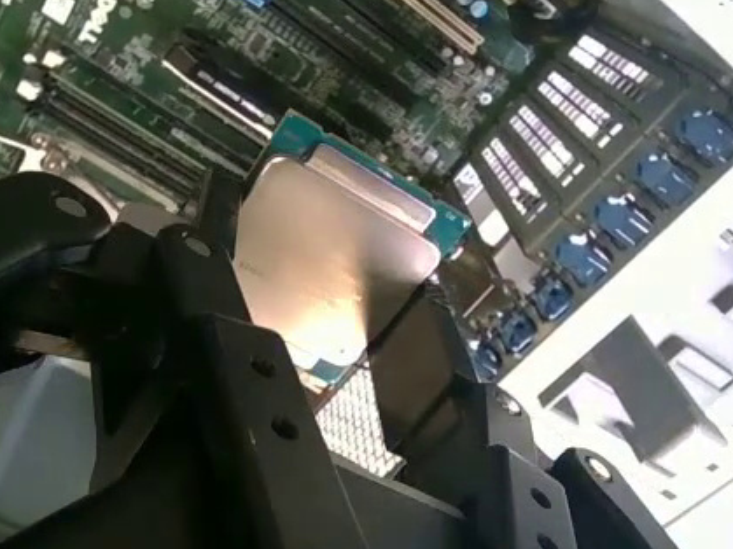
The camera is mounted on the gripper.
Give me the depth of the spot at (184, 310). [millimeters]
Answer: 98 millimeters from the camera.
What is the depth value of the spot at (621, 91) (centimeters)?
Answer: Maybe 28.8 centimeters.
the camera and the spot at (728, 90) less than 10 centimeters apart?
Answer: No
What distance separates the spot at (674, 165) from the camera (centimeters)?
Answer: Approximately 25.5 centimeters.
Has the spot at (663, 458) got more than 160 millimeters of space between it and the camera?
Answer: Yes
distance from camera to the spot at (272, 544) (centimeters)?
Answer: I'd estimate 6.2 centimeters.
